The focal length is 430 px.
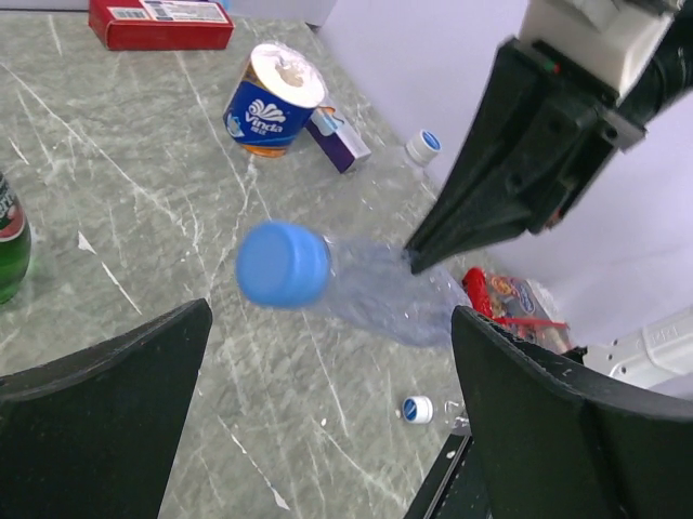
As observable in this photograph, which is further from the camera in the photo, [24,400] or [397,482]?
[397,482]

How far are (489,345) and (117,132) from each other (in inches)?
19.63

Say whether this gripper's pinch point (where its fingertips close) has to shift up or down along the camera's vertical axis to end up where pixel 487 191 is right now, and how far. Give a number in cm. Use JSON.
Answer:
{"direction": "up", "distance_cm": 5.5}

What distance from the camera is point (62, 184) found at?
1.346 ft

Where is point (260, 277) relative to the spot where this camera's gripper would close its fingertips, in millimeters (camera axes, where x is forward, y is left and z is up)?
(3, 25, 12)

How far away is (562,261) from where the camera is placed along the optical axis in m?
0.798

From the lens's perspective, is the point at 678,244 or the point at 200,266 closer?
the point at 200,266

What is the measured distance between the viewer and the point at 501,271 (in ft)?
2.676

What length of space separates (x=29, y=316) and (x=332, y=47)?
765 mm

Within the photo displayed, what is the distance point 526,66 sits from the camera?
0.649 ft

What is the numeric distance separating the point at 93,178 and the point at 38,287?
0.427ft

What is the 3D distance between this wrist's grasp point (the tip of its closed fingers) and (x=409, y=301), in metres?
0.109

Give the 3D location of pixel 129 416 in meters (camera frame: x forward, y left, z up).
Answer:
(0.097, 0.050, -0.036)

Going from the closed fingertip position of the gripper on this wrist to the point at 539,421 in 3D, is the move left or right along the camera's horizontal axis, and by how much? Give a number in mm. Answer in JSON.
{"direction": "right", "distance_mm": 43}

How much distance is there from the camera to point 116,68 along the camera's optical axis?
1.687 feet

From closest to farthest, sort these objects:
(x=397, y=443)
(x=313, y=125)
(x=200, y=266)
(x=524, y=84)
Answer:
(x=524, y=84), (x=200, y=266), (x=397, y=443), (x=313, y=125)

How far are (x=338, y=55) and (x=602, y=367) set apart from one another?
2.450ft

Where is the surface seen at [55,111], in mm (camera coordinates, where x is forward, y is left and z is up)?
(443, 306, 159)

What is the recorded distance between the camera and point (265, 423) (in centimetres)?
41.4

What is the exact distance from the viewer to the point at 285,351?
463mm

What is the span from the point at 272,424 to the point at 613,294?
2.218 ft

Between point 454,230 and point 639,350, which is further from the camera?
point 639,350

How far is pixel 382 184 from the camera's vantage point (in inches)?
28.06

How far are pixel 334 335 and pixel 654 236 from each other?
0.574 metres

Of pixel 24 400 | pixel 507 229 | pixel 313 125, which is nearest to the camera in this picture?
pixel 24 400

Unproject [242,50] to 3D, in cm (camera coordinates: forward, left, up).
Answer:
(67.8, 16.6, 34.2)

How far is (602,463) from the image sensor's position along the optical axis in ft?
0.198
